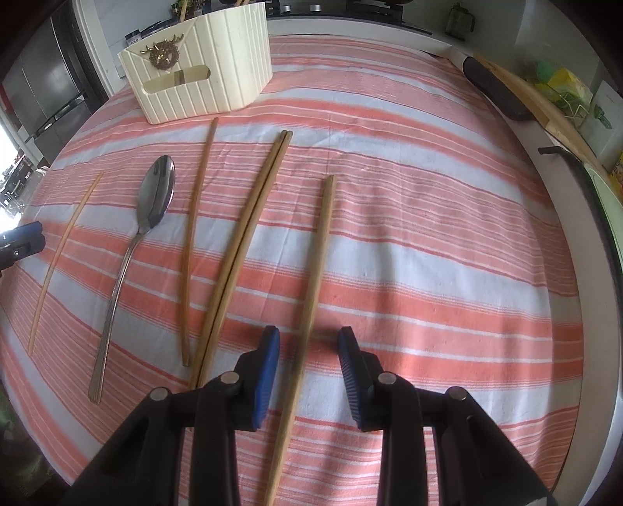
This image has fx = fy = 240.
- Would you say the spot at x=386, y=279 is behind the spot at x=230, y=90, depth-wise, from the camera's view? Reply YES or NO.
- NO.
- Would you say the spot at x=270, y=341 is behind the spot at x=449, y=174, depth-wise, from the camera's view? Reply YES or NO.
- NO.
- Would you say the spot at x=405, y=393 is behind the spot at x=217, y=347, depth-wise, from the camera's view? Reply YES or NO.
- NO.
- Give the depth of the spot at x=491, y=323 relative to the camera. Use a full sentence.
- The distance between the lens and the spot at x=491, y=323 is 0.121 metres.
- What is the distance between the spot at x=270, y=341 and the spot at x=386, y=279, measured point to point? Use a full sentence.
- The Euclidean distance from the spot at x=270, y=341 to the spot at x=386, y=279 measures 0.075 metres.
